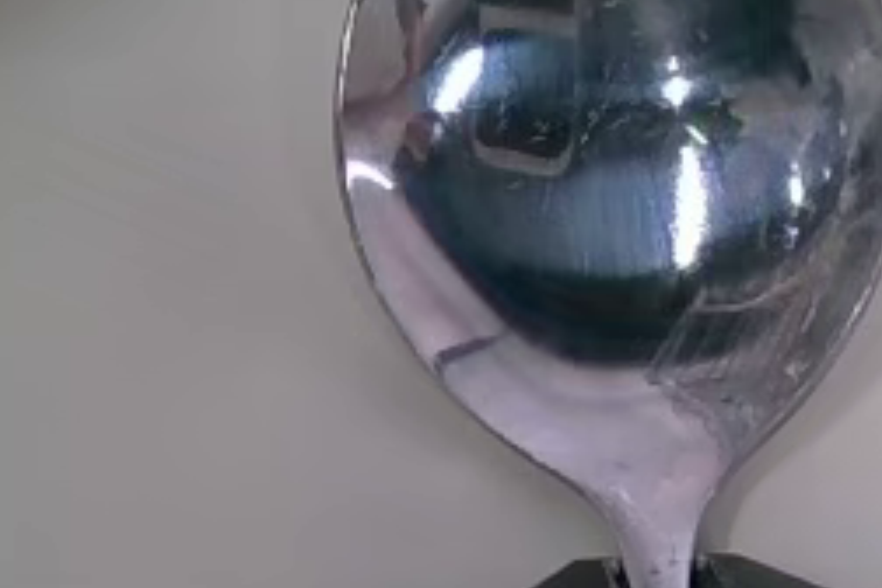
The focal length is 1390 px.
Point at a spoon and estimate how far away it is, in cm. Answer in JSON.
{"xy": [621, 75], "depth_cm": 10.1}
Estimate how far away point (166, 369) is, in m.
0.110
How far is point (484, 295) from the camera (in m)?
0.101
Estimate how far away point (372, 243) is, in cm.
10.2
